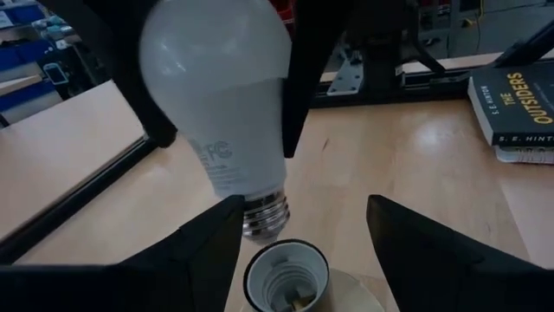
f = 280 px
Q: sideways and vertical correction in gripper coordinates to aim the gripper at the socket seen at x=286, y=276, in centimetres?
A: Shift 0.6 centimetres left and 4.5 centimetres down.
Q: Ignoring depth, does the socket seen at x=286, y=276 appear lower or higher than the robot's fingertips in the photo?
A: In the photo, the socket seen at x=286, y=276 appears lower than the robot's fingertips.
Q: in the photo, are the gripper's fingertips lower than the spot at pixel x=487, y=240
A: No.
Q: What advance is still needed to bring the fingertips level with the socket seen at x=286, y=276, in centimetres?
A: Estimated 1.2 centimetres.
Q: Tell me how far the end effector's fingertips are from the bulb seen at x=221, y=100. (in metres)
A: approx 0.051 metres
